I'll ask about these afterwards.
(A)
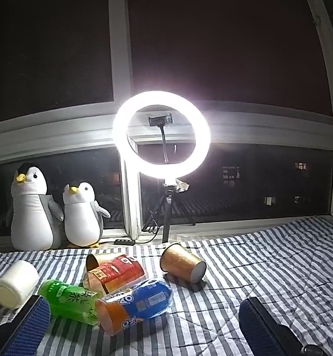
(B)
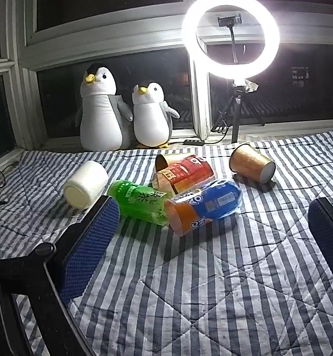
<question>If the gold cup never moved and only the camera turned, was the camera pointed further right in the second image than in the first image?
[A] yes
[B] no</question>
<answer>B</answer>
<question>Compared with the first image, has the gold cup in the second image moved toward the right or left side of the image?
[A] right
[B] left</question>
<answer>A</answer>
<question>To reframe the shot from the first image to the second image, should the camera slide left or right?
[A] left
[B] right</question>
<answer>A</answer>
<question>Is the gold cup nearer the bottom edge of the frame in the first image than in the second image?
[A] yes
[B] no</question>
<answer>A</answer>
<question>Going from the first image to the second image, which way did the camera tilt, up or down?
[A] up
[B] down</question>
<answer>B</answer>
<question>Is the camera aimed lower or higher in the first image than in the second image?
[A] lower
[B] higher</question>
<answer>B</answer>
